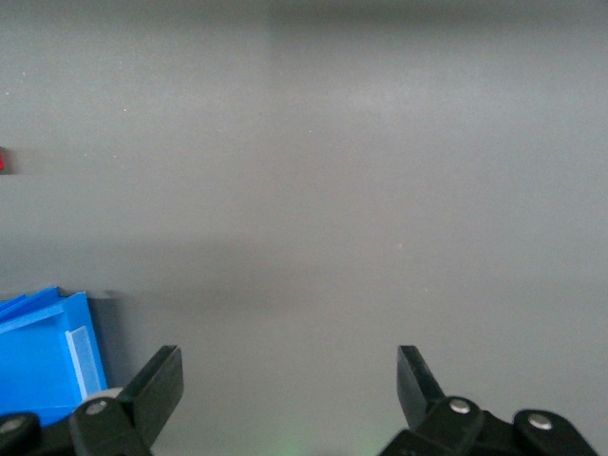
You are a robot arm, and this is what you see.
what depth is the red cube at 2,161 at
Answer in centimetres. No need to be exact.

55

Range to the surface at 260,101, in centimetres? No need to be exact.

52

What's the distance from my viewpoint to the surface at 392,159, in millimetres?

540

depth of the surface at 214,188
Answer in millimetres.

553

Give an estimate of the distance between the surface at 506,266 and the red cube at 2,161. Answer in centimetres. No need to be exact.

79

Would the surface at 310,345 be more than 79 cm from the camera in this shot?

No

